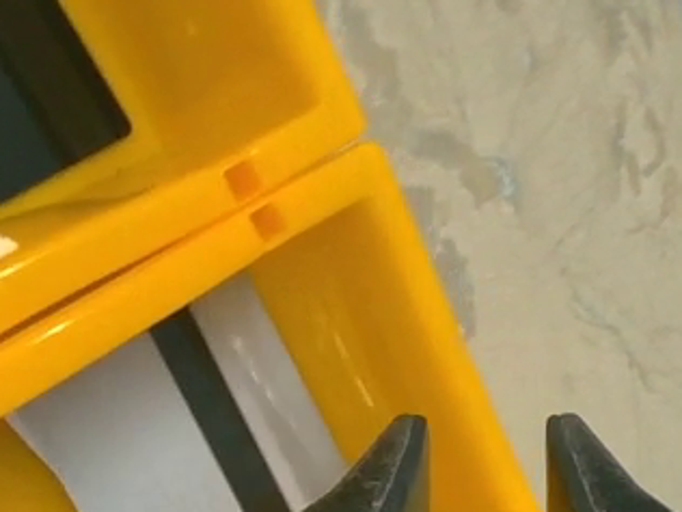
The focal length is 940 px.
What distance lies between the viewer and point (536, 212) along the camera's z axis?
352mm

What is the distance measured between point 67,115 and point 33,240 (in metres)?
0.079

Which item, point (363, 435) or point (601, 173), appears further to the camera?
point (601, 173)

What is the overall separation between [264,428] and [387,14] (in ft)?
0.465

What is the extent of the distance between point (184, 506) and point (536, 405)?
0.489 ft

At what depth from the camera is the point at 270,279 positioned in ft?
0.858

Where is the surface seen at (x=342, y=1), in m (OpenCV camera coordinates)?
(0.002, -0.079, 0.306)

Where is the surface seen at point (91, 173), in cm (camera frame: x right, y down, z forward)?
(-6.1, -2.0, 25.3)

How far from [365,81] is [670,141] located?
16.6 centimetres

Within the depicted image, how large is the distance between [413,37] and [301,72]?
0.127 m

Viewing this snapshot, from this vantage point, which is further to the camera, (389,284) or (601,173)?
(601,173)

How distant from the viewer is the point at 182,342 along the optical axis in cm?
25.6

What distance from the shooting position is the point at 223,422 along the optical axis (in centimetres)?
26.0

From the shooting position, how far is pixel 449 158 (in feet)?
1.079

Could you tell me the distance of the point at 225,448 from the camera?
0.260 meters

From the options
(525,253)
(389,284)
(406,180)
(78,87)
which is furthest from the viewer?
(525,253)

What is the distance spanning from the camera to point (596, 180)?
0.373 m

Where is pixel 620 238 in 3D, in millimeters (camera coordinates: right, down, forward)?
(116, -8, 380)

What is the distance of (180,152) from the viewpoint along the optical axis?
0.246 metres

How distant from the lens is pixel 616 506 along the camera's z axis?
0.096 m

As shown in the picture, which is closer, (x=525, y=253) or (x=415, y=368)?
(x=415, y=368)

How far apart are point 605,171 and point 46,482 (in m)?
0.243

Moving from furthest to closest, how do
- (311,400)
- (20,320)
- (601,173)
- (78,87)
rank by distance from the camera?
(601,173) → (311,400) → (78,87) → (20,320)
